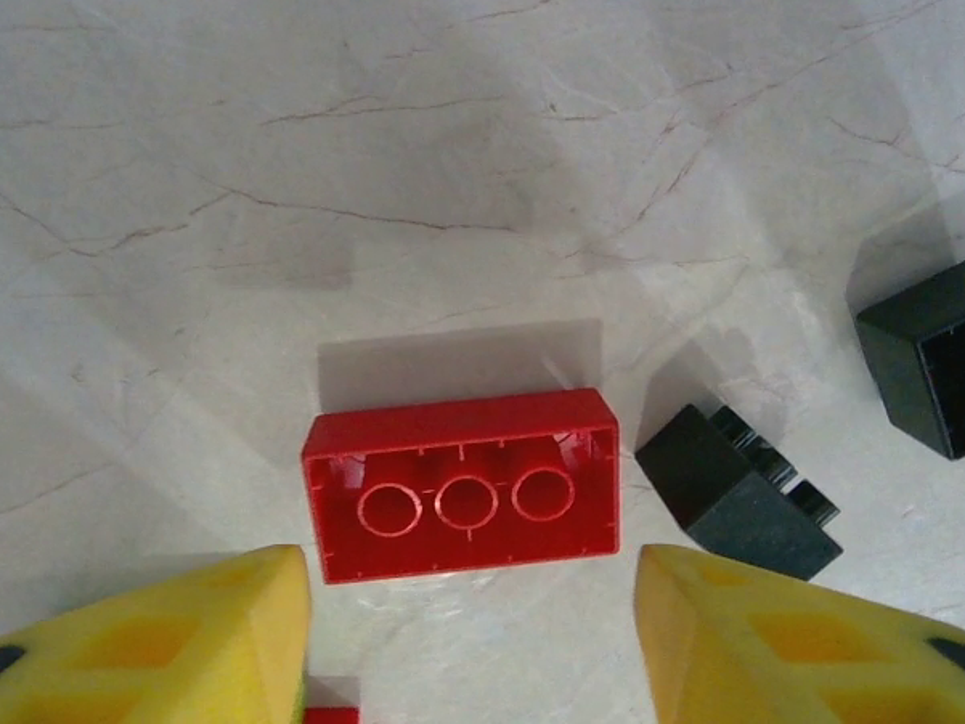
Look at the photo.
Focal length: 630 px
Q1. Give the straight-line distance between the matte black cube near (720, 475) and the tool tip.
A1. 6.2 centimeters

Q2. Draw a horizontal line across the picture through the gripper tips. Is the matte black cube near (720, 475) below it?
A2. no

